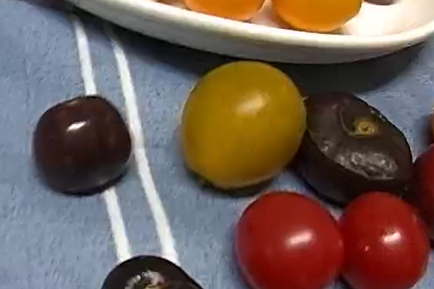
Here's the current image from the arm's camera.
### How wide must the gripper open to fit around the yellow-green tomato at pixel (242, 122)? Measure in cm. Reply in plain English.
It's about 4.0 cm across.

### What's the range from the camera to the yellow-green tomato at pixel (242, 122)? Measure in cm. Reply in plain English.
The camera is 13.9 cm from the yellow-green tomato at pixel (242, 122).

